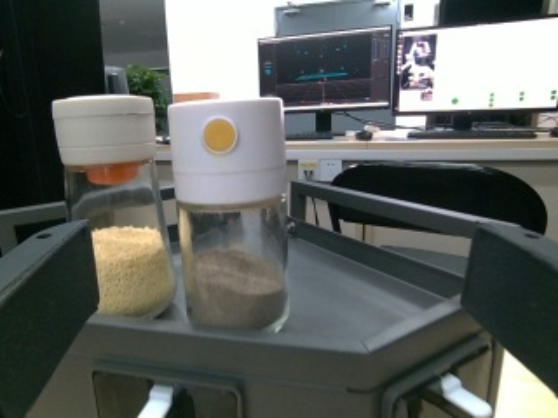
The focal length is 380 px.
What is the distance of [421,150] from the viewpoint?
1476 millimetres

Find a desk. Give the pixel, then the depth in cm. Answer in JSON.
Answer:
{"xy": [382, 148], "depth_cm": 150.1}

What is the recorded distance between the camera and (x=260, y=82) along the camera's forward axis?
73.08 inches

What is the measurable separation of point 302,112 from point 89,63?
0.96 m

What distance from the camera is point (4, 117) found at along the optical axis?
1.36 meters

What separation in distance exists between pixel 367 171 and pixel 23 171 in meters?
1.31

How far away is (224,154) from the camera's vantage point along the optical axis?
17.9cm

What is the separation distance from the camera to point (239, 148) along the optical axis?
0.18 meters

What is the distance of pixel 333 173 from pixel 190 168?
1401 millimetres

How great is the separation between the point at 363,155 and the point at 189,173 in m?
1.39

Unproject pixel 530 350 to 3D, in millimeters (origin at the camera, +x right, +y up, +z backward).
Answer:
(51, -29, -82)

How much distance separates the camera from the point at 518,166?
1432 mm

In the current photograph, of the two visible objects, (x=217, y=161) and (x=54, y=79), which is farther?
(x=54, y=79)

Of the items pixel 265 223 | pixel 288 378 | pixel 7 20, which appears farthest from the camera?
pixel 7 20

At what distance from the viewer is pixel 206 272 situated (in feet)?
0.63

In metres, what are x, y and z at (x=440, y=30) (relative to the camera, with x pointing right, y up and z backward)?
(0.649, 0.725, -1.601)

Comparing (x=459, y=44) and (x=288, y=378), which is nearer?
(x=288, y=378)

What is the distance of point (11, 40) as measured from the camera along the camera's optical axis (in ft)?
4.17
